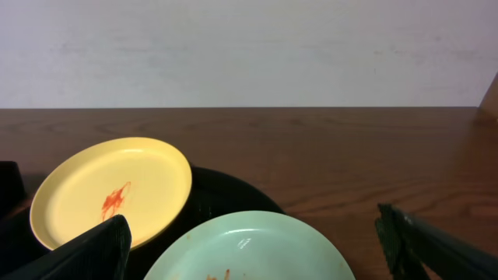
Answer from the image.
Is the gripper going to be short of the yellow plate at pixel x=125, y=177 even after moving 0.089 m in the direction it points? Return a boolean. true
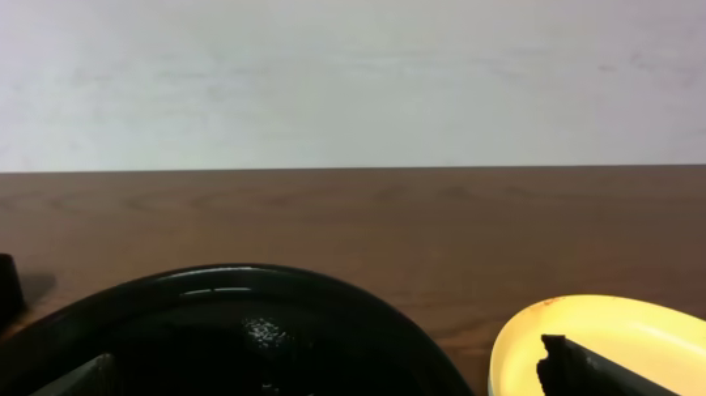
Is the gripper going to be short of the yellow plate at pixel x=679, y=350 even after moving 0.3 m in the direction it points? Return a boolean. false
